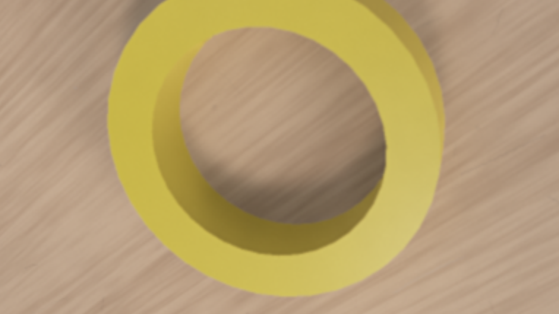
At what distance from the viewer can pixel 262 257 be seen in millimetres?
239

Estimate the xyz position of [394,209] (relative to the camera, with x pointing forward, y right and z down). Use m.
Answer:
(0.221, 0.035, 0.016)

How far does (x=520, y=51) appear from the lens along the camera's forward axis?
0.218m

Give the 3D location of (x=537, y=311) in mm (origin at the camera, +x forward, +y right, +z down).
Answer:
(247, 89, 54)

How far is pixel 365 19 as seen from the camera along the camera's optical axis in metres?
0.202

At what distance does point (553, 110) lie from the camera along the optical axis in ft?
0.727

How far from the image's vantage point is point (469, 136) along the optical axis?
0.758 feet

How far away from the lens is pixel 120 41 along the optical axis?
0.822 feet

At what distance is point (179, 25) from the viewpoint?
0.712 feet

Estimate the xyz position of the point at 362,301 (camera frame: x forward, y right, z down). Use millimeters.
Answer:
(264, 30, 53)

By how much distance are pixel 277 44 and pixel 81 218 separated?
10.9 cm

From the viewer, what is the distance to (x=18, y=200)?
28.8cm

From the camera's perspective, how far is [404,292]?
258 millimetres
